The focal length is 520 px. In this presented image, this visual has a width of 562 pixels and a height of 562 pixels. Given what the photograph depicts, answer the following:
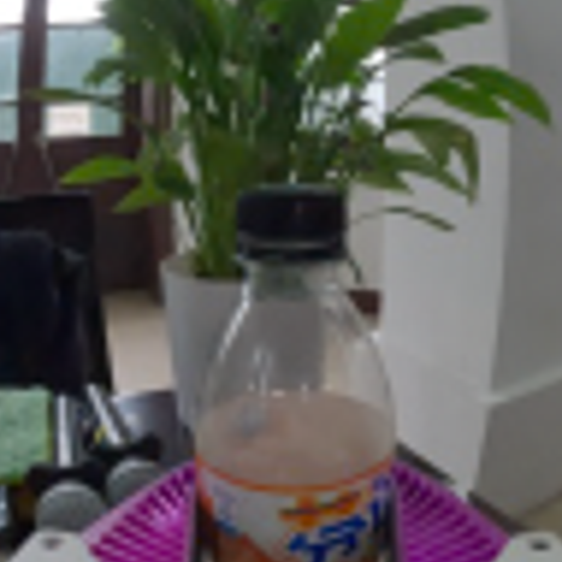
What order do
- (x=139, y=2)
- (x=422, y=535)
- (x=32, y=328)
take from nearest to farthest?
(x=422, y=535), (x=139, y=2), (x=32, y=328)

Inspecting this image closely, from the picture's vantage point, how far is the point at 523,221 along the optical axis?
101.3 cm

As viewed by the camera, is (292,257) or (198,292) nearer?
(292,257)

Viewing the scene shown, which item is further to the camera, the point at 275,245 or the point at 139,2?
the point at 139,2

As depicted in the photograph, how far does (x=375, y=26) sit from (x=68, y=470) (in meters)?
0.404

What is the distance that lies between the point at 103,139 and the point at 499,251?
3.071 m

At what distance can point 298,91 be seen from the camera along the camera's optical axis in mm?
460

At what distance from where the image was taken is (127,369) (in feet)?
7.678

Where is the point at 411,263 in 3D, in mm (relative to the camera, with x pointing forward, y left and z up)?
(1266, -325, 43)

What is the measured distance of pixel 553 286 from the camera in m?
1.102

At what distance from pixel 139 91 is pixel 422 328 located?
2831mm

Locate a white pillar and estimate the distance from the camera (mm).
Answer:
(505, 14), 891 mm

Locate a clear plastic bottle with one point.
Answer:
[292,458]

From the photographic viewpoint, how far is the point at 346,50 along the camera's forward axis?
0.387 meters

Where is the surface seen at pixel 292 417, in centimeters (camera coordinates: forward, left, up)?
(10.3, -0.2, -2.8)

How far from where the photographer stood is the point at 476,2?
3.083 feet

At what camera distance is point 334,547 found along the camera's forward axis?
0.106 m

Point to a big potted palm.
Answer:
(310, 44)

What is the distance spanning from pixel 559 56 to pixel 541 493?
45.56 inches

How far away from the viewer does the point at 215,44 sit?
0.450 meters
